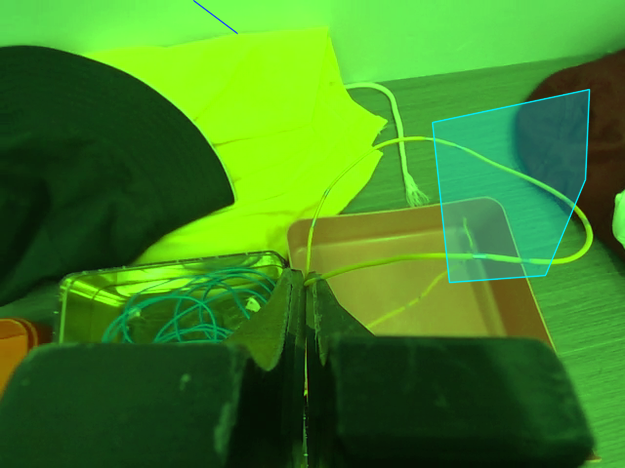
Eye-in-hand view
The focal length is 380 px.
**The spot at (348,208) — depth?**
37.7 cm

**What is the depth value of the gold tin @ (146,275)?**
30.1 cm

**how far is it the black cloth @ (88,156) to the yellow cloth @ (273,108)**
16.0 cm

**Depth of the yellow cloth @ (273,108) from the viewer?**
33.1 cm

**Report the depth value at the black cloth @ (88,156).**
31.6 cm

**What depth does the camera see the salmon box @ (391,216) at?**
32.3 cm

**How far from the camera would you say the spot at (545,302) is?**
34.6 cm

